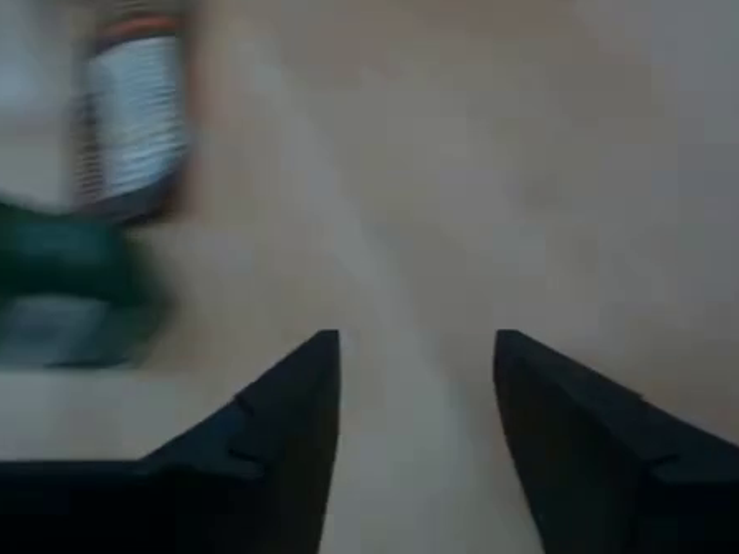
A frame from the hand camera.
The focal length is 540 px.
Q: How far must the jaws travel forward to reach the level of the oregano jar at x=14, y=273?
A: Approx. 4.6 centimetres.
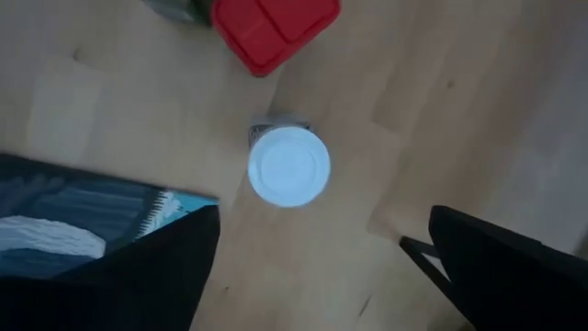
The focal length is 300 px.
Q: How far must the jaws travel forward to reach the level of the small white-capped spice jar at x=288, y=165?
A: Approx. 5.2 centimetres.
